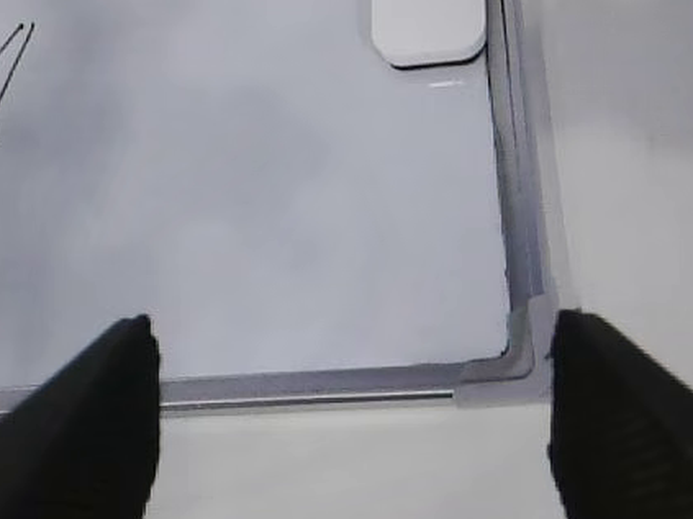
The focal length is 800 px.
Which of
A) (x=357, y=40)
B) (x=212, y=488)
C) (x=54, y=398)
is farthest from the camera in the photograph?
(x=357, y=40)

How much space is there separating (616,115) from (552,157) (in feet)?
0.130

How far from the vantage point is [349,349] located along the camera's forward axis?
1.324 ft

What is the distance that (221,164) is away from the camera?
45.8 centimetres

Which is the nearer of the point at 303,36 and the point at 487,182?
the point at 487,182

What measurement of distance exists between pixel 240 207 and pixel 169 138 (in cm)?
6.8

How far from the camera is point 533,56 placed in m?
0.432

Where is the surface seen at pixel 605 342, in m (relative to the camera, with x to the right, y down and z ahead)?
(0.034, 0.011, 0.106)

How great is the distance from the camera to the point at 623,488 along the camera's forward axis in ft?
0.313

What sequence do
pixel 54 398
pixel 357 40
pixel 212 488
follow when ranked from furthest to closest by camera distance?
pixel 357 40
pixel 212 488
pixel 54 398

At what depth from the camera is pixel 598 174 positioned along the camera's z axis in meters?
0.402

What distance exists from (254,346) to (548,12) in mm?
243

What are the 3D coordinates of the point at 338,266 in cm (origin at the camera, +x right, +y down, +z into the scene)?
(-0.4, 0.3, 42.0)

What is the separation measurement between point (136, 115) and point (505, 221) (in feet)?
0.768

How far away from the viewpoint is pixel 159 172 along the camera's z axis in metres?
0.467

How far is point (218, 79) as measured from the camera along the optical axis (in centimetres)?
47.8

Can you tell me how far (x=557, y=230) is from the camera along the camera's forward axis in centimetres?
39.9

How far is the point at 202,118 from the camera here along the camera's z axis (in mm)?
472

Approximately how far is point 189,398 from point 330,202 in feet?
0.406

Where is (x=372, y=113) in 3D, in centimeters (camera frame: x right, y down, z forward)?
(1.5, -8.1, 44.2)

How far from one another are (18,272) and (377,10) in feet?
0.834
